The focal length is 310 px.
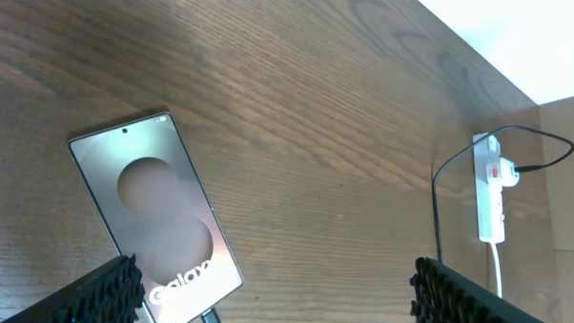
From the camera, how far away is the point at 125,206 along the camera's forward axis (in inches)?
8.98

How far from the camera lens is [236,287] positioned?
0.875 ft

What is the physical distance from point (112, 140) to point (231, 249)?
5.28 inches

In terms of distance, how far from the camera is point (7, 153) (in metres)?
0.198

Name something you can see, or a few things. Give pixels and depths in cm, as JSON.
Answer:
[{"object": "socket", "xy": [489, 188], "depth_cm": 57.0}, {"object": "bronze phone", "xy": [158, 222], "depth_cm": 23.9}]

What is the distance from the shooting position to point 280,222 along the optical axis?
0.317 metres

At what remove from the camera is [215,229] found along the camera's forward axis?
10.39 inches

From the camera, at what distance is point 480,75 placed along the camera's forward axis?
0.699m

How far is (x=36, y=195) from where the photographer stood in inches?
8.01

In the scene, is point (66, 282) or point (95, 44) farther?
point (95, 44)

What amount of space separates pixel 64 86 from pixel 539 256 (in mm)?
985

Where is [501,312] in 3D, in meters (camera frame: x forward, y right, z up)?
(0.066, 0.046, -0.032)

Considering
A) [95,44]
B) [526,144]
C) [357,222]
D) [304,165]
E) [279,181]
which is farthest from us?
[526,144]

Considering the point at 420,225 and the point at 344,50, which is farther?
the point at 420,225

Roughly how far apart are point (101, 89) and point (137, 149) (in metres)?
0.054

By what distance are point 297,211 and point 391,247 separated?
0.167m

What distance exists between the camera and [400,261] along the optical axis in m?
0.426

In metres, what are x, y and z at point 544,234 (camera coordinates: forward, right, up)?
(0.800, 0.671, -0.191)
